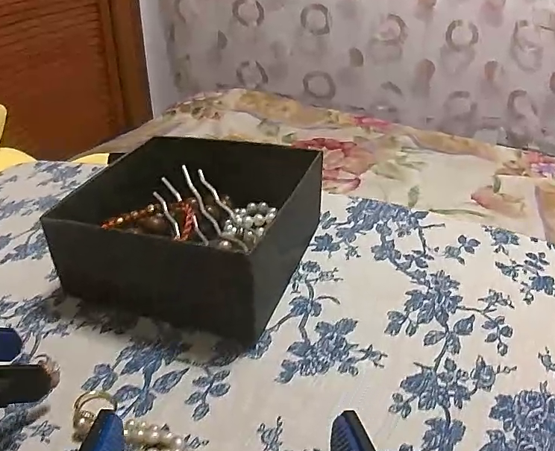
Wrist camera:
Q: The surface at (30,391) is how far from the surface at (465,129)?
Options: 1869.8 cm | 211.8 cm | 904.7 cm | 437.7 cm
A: 211.8 cm
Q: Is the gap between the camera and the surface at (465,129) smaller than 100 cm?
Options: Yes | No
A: No
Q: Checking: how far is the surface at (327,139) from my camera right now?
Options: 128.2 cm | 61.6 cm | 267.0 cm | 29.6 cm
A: 128.2 cm
